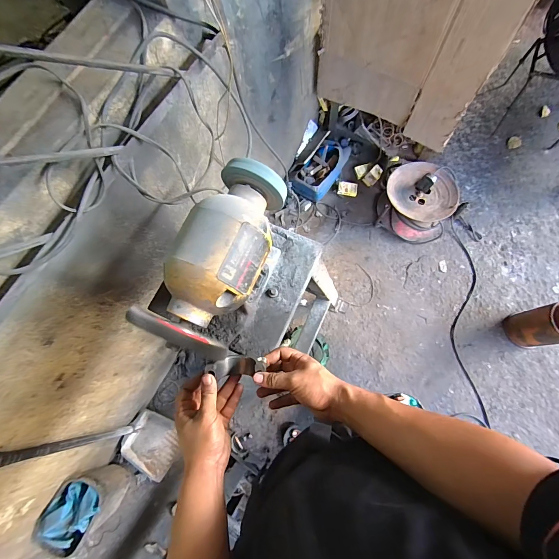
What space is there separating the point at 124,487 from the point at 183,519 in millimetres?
1089

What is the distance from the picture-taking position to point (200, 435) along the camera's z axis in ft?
1.352

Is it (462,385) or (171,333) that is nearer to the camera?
(171,333)

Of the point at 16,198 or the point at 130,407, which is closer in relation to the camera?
the point at 16,198

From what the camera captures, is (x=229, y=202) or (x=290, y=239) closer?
(x=229, y=202)

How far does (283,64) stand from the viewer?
1.034m

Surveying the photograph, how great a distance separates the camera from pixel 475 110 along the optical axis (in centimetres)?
154.8

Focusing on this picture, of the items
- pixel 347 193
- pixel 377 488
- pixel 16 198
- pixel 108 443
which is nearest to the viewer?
pixel 377 488

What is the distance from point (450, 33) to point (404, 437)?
1044mm

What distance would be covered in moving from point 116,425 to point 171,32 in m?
1.240

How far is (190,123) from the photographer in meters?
0.790

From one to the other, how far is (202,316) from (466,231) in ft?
4.502

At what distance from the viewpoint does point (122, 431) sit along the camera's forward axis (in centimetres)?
120.9

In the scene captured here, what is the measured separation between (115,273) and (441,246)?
127.6 centimetres

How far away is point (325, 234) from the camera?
1466 mm

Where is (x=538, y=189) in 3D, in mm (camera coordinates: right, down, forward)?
(1164, -403, 1407)

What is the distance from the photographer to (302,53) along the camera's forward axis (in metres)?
1.102

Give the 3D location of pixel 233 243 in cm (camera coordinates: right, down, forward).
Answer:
(-6.3, -4.9, 42.8)

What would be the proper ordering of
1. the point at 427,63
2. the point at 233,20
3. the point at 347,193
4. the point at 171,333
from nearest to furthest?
1. the point at 171,333
2. the point at 233,20
3. the point at 427,63
4. the point at 347,193

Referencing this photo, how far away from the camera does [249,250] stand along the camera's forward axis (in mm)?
442

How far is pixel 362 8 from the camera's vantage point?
928mm

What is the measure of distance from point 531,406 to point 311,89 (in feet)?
5.047

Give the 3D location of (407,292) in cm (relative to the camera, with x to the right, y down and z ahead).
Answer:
(55.5, 5.5, 135.6)
